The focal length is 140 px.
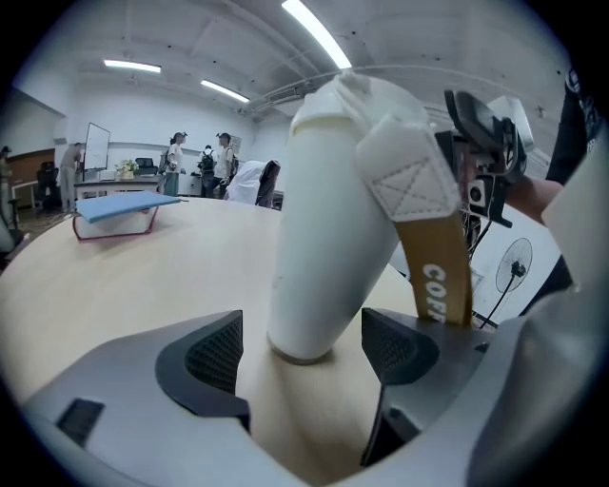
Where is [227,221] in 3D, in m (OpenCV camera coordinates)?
(-0.251, -0.068, 0.437)

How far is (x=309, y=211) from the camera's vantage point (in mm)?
66

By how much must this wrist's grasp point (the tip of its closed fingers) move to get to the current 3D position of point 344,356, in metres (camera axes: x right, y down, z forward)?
(0.035, 0.068, 0.016)

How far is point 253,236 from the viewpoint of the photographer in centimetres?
37.6

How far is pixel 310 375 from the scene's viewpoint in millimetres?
102

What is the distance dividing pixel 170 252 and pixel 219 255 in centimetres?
9.0

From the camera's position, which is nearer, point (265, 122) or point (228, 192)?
point (228, 192)

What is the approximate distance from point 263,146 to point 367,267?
18.004 feet

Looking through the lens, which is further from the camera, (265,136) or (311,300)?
(265,136)

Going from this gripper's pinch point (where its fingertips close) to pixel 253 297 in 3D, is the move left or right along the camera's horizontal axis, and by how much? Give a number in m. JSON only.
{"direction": "left", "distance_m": 0.075}

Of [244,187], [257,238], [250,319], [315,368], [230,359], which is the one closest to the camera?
[230,359]

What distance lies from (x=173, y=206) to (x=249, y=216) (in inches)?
11.87

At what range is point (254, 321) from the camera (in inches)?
5.66

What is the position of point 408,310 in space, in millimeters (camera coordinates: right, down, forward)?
(193, 128, 219)

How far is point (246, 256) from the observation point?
10.67 inches

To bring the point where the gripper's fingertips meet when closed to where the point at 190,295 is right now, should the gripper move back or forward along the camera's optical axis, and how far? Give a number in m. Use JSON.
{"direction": "forward", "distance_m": 0.034}

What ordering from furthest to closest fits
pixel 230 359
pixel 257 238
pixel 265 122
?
pixel 265 122 > pixel 257 238 > pixel 230 359

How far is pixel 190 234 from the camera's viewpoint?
283mm

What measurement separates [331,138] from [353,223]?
0.04 meters

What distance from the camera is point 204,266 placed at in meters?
0.20

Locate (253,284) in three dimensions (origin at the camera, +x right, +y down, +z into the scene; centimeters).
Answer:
(-7.5, 6.3, 20.0)

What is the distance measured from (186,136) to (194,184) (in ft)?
4.87

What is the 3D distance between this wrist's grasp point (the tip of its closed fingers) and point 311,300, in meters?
0.04

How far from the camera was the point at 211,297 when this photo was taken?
0.506ft

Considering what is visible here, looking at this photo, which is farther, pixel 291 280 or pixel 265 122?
pixel 265 122

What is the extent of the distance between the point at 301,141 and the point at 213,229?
372mm

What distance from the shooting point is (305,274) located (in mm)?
76
